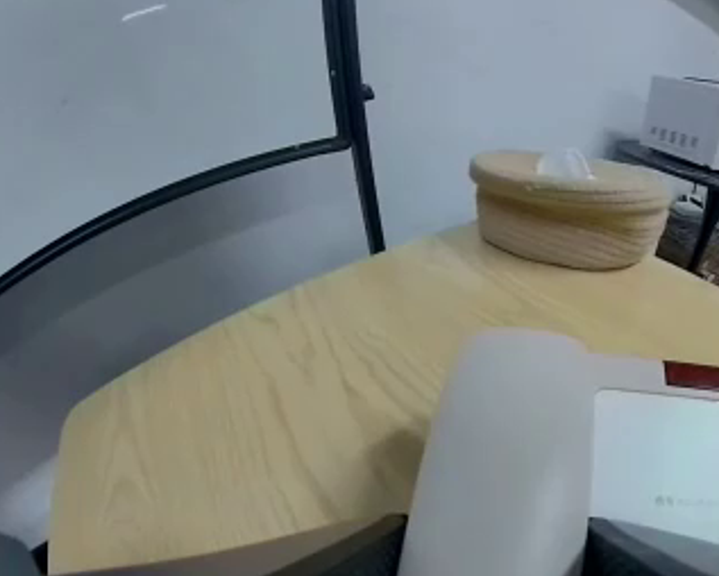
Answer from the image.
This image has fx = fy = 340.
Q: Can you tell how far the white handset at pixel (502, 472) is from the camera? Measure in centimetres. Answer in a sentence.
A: The range from the camera to the white handset at pixel (502, 472) is 7.3 cm.
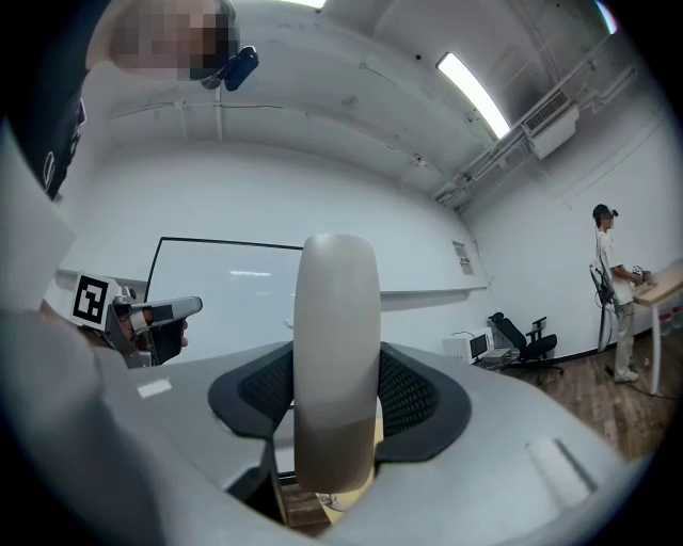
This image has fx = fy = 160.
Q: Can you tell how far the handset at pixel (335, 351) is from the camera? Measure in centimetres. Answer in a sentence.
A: The range from the camera to the handset at pixel (335, 351) is 7.9 cm.
